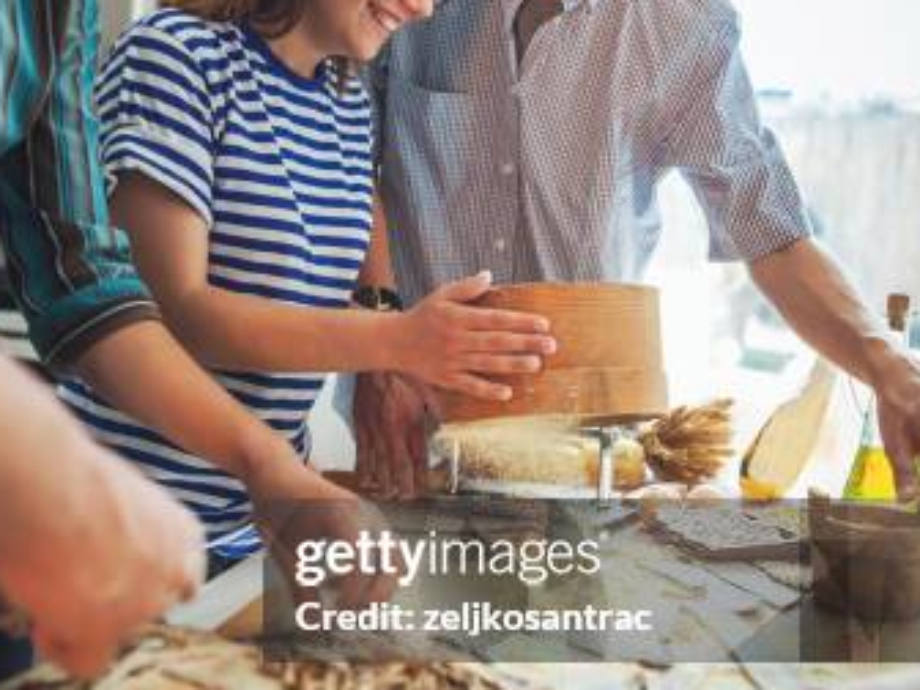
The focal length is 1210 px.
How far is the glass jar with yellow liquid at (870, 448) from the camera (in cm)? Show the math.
Opposite edges: (888, 295), (874, 503)
Real span ≈ 25.2 cm
Span in pixels = sqrt((888 - 874)^2 + (503 - 295)^2) = 208 px
Distance from the camera = focal length * real span / span in pixels = 1210 * 25.2 / 208 = 146.6 cm
